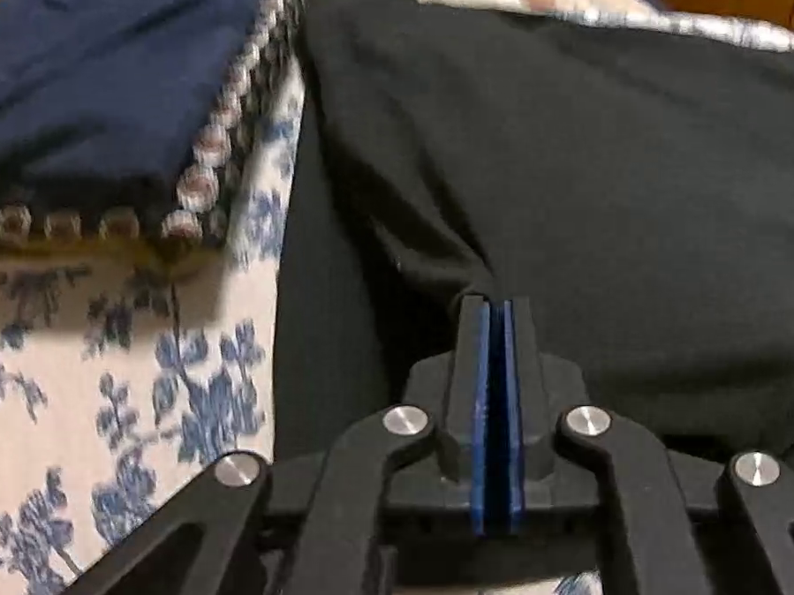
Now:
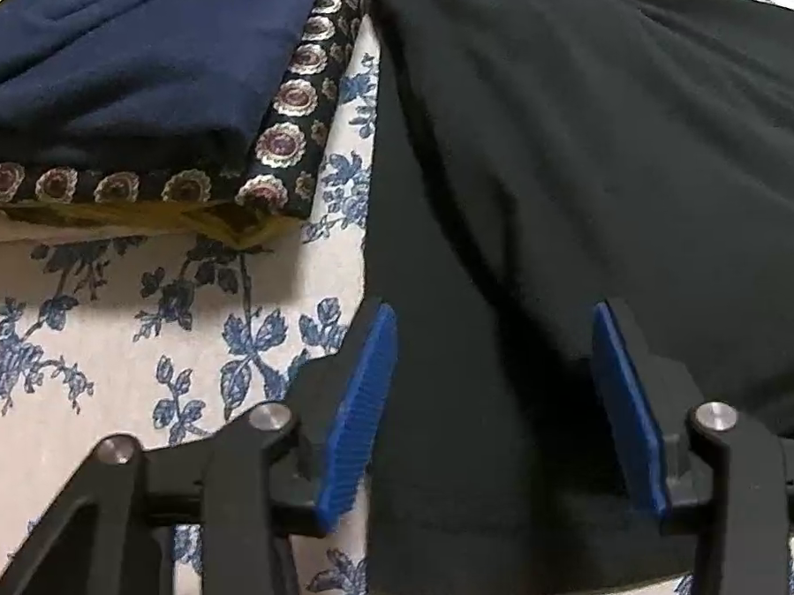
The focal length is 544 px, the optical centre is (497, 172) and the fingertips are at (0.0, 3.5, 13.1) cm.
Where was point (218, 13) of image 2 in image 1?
[149, 69]
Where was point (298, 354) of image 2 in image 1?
[217, 370]
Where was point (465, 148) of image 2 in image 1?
[374, 183]
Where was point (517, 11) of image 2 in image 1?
[424, 58]
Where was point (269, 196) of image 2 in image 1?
[188, 234]
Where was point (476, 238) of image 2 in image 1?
[389, 263]
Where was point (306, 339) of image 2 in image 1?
[224, 356]
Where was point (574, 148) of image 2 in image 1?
[474, 185]
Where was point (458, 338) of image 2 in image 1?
[355, 356]
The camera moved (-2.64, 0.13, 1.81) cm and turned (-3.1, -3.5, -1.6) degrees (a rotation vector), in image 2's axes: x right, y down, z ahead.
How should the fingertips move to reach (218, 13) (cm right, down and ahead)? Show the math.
Match in image 1: (149, 69)
Lens distortion: too large to triangulate
Depth ≈ 15.8 cm
Right of the camera ≈ -9.3 cm
Down from the camera ≈ -5.3 cm
From the fingertips = (right, down, depth) − fingertips = (-9.3, -5.3, 15.8) − (0.0, 3.5, 13.1) = (-9.3, -8.8, 2.7) cm
Would the fingertips close on that exact spot? no
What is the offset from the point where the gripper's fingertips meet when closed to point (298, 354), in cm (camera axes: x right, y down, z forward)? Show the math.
Match in image 1: (217, 370)
Lens distortion: too large to triangulate
Depth ≈ 14.8 cm
Right of the camera ≈ -5.9 cm
Down from the camera ≈ 5.4 cm
From the fingertips = (right, down, depth) − fingertips = (-5.9, 5.4, 14.8) − (0.0, 3.5, 13.1) = (-5.9, 1.9, 1.7) cm
Would the fingertips close on that exact spot? no
